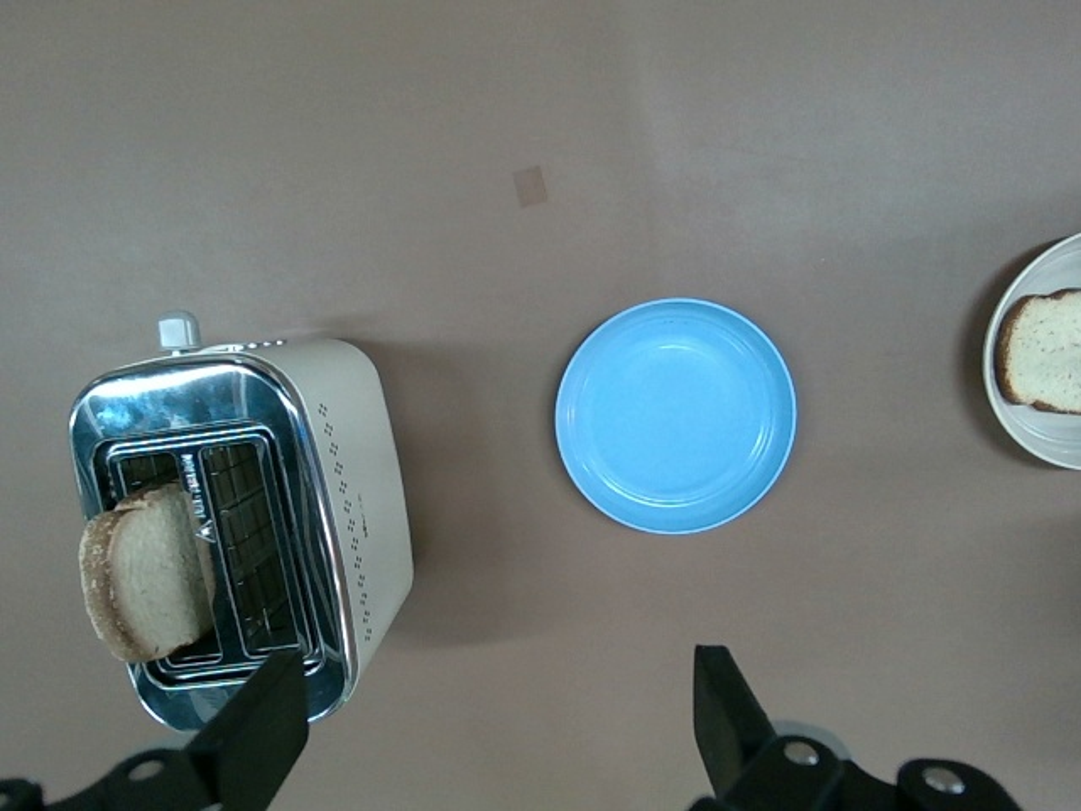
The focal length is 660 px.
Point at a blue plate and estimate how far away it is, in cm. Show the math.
Position in the image: (678, 396)
Endpoints: (556, 416), (796, 416)
Span in pixels = 796 - 556 = 240 px
Actual span ≈ 20.0 cm
Depth = focal length · actual span / span in pixels = 660 · 20.0 / 240 = 55.0 cm
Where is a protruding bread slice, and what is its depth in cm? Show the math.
Position in the image: (144, 561)
Endpoints: (118, 503), (175, 650)
Span in pixels = √((175 - 118)² + (650 - 503)²) = 158 px
Actual span ≈ 9.7 cm
Depth = focal length · actual span / span in pixels = 660 · 9.7 / 158 = 40.5 cm
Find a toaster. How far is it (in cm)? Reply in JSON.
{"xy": [272, 429], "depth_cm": 39.0}
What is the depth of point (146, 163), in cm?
54.2
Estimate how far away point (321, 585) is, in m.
0.410
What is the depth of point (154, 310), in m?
0.563
